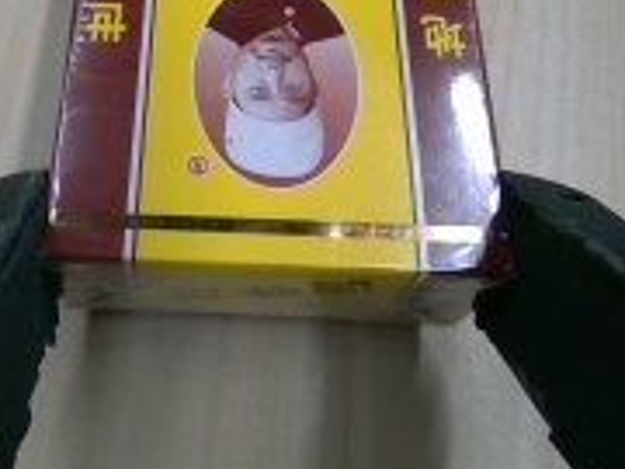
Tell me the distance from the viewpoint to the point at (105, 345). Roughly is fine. 12 cm
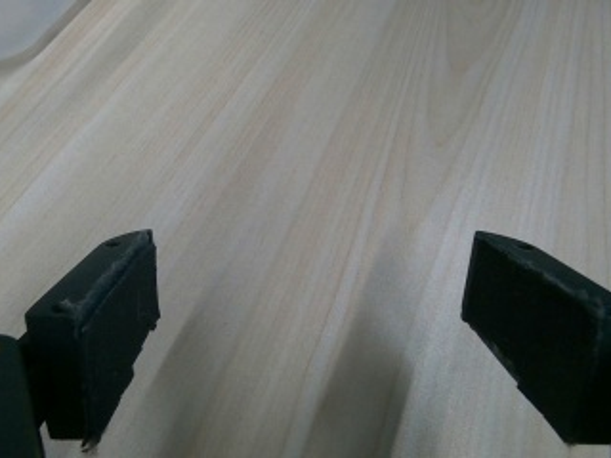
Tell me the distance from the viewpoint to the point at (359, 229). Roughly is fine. 14 cm
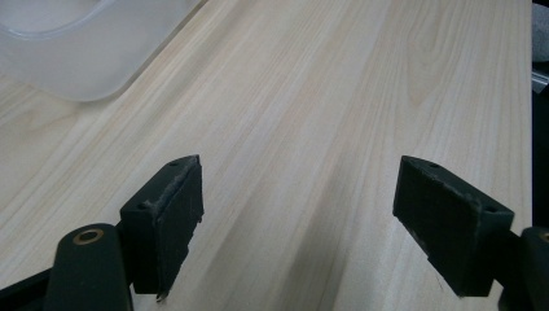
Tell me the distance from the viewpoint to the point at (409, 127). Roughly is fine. 16 cm
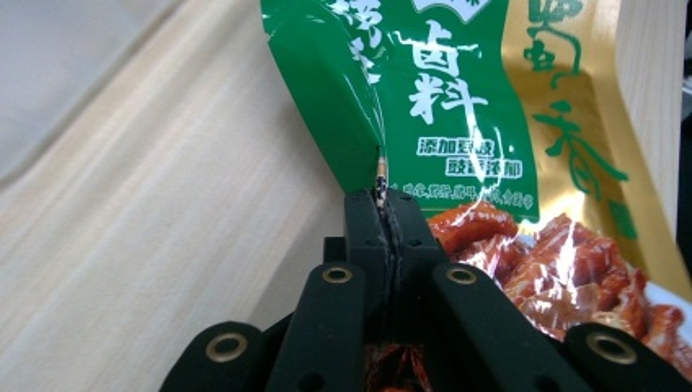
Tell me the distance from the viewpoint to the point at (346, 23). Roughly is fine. 12 cm
